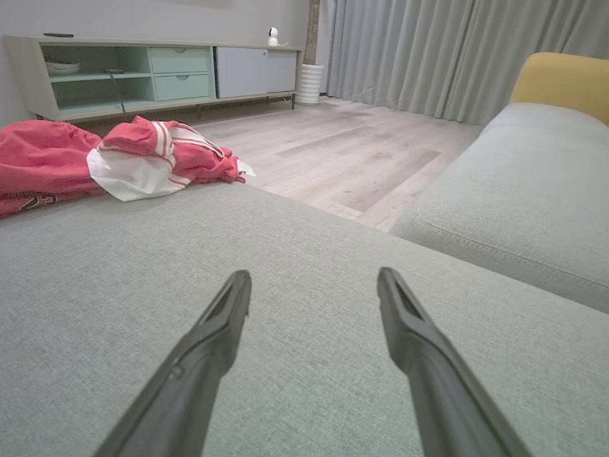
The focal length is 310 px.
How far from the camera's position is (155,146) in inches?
14.20

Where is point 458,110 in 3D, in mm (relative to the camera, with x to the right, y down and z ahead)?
(1577, -1204, 3251)

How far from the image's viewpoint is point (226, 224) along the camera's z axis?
0.34 m

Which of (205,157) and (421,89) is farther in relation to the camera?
(421,89)

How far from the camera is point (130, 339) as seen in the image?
0.20m

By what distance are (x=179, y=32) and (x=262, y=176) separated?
4.930ft

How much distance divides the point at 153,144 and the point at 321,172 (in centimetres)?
131.7

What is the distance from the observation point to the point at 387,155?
6.453ft

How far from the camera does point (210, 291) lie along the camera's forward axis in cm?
24.1

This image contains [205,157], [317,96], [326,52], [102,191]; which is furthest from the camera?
[326,52]

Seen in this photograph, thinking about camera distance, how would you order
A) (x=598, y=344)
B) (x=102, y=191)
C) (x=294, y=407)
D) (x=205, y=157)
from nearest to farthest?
(x=294, y=407) → (x=598, y=344) → (x=102, y=191) → (x=205, y=157)

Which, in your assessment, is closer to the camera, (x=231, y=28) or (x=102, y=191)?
(x=102, y=191)

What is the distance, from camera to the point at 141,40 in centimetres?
176.7

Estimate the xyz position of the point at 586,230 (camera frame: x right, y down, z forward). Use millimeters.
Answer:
(417, 1, 444)

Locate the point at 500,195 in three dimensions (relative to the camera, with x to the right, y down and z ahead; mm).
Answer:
(337, -56, 534)

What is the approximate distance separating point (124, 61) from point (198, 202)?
199.8cm

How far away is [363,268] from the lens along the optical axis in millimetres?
286

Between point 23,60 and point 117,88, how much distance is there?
444mm

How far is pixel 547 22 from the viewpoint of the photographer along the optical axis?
264.0 cm

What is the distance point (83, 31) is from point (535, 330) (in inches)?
96.65

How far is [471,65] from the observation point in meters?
3.06

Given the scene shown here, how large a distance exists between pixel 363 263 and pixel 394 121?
116.00 inches

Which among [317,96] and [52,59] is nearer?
[52,59]
